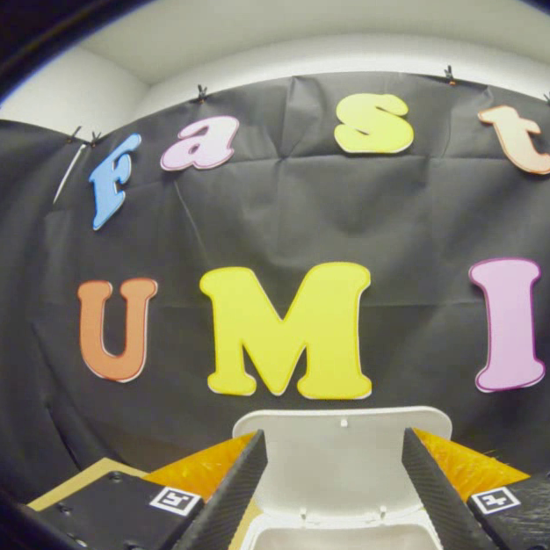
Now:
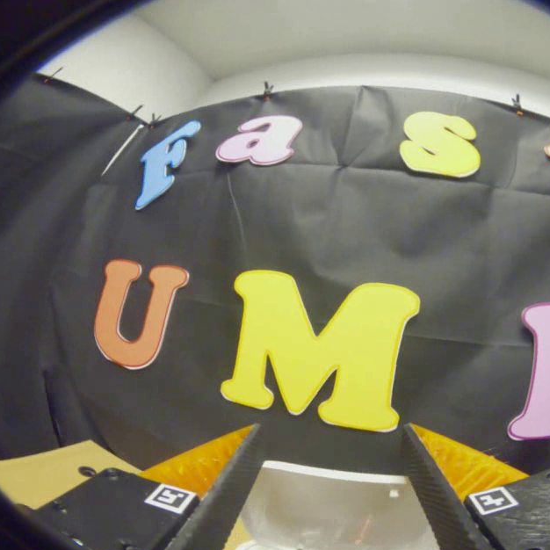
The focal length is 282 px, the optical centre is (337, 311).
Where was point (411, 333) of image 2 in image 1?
[367, 304]
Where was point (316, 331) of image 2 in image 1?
[281, 315]
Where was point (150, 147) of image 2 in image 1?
[96, 166]
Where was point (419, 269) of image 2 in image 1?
[367, 244]
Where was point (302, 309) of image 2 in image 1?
[265, 297]
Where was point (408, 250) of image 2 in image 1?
[354, 228]
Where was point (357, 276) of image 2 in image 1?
[310, 259]
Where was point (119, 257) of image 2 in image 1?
[88, 280]
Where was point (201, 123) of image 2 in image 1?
[141, 135]
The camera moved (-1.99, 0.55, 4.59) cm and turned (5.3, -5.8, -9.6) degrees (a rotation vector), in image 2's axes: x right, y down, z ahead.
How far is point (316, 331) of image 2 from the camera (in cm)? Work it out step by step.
Match in image 1: (281, 315)
Lens distortion: small
Without the rotation = (281, 315) rotated by (-5.3, 5.8, 9.6) degrees = (308, 334)
Disparity in x = 308 - 316 = -8 px, too small to triangulate
Estimated depth ≈ 49.6 cm
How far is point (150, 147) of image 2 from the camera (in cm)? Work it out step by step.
Match in image 1: (96, 166)
Lens distortion: too large to triangulate
Estimated depth ≈ 63.4 cm
